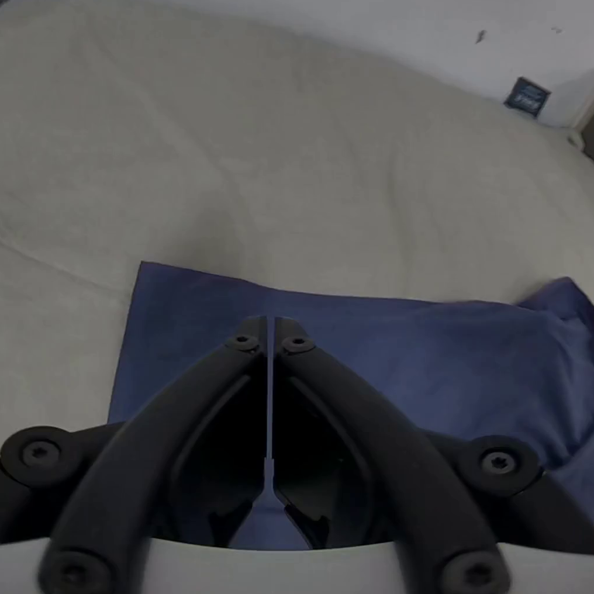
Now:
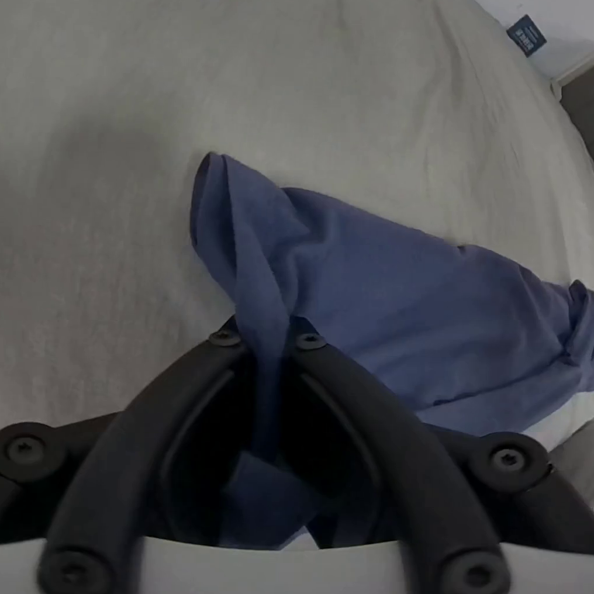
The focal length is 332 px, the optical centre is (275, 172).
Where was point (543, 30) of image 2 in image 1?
[542, 83]
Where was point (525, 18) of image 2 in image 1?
[520, 80]
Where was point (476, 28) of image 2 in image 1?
[454, 151]
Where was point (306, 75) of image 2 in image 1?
hidden
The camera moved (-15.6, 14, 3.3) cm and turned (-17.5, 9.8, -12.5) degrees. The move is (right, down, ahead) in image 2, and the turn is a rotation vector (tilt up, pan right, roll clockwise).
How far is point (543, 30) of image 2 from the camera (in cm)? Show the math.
Same point in image 1: (542, 83)
Lens distortion: too large to triangulate
Depth by eye ≈ 93.3 cm
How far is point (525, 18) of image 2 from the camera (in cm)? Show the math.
Same point in image 1: (520, 80)
Lens distortion: too large to triangulate
Depth by eye ≈ 92.0 cm
